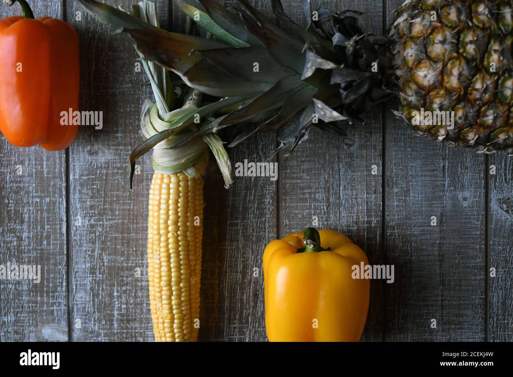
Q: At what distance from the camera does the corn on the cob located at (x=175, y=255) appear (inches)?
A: 19.5
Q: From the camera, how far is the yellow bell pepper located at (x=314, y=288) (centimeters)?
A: 47.7
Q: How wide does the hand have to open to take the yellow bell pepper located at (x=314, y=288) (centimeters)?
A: 8.7
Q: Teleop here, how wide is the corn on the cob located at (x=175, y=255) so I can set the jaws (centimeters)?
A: 4.6
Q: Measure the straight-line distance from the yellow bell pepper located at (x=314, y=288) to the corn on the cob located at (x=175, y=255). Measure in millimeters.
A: 123
